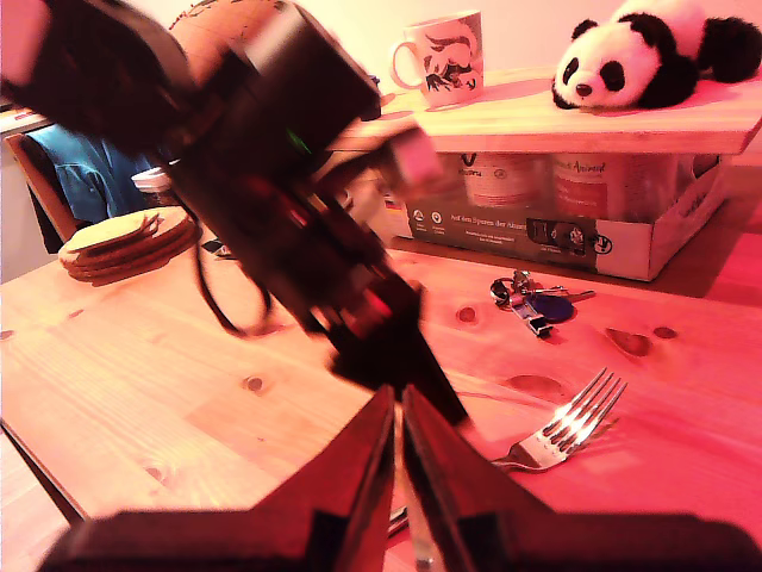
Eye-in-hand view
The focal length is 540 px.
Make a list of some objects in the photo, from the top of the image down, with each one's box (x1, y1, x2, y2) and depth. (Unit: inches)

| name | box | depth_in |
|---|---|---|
| panda plush toy | [551, 0, 762, 108] | 16.8 |
| white mug | [389, 11, 483, 107] | 22.6 |
| wooden shelf board | [333, 68, 762, 155] | 20.1 |
| cardboard box | [371, 157, 727, 281] | 18.1 |
| bunch of keys | [491, 269, 574, 337] | 18.3 |
| silver metal fork | [388, 367, 627, 536] | 13.7 |

